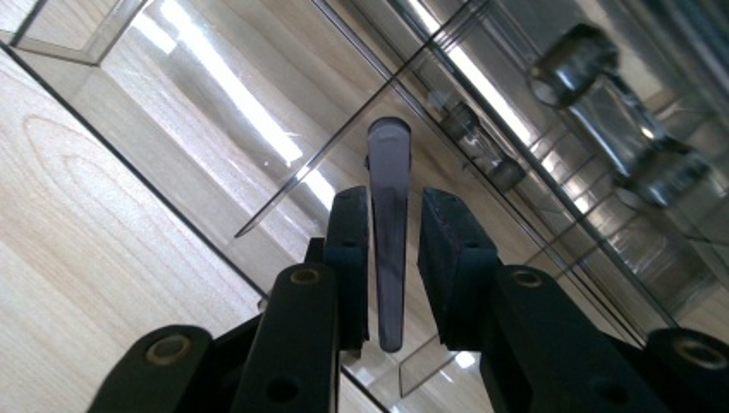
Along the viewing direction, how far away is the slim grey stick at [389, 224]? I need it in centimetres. ~9.5 cm.
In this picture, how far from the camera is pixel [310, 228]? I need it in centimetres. ~15.6 cm.
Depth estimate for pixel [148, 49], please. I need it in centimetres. ~14.6 cm.
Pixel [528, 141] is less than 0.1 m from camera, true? No.
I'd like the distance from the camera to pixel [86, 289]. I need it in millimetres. ~159 mm.
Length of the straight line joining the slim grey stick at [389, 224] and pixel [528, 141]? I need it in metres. ~0.087 m.
